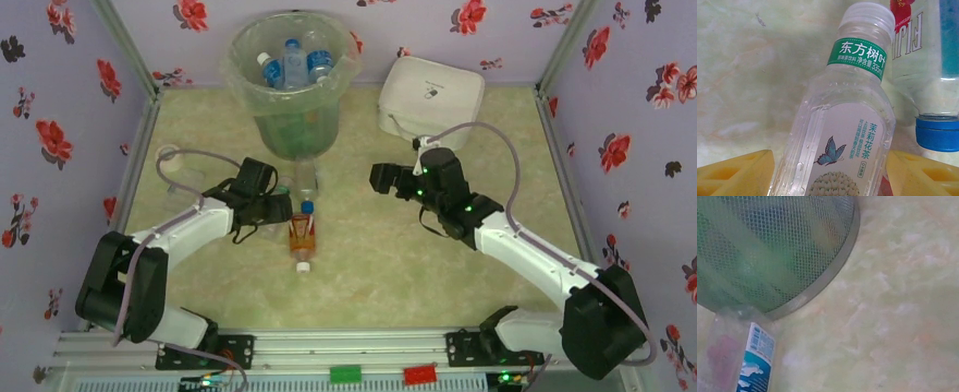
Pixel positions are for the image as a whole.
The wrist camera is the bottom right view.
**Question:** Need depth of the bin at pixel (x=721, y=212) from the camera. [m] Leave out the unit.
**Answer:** 0.281

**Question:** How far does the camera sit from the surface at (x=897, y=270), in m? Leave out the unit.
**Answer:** 0.346

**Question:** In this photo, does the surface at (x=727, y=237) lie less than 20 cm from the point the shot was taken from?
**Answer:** Nope.

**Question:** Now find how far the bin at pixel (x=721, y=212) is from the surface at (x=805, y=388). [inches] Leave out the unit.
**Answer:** 6.4

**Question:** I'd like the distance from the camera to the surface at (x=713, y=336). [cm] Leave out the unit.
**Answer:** 34.3

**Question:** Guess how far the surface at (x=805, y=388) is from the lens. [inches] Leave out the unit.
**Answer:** 12.8

